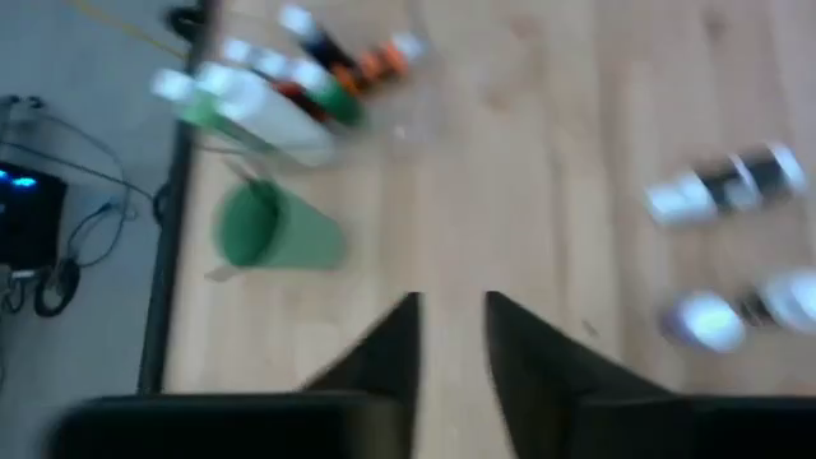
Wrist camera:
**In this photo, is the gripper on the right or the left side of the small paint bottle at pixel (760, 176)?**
left

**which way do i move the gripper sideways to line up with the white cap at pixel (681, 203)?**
right

